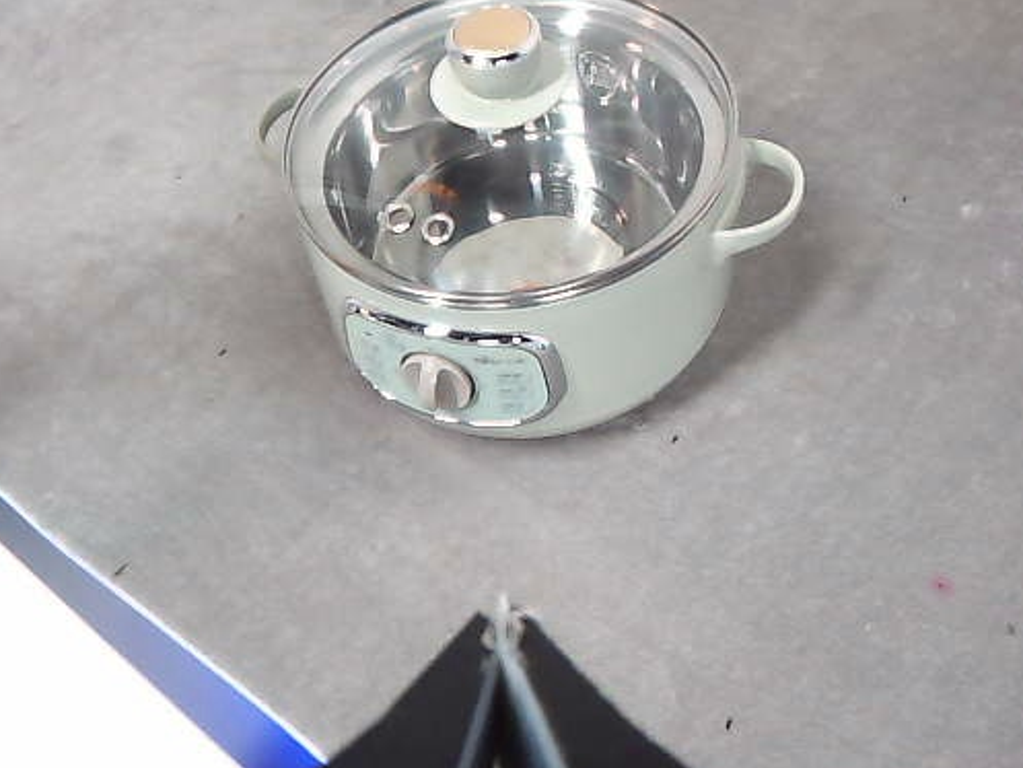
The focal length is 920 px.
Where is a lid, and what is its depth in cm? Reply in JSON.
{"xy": [505, 149], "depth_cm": 56.8}
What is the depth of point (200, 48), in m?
0.77
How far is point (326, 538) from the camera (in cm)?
53.0
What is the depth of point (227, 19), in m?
0.79
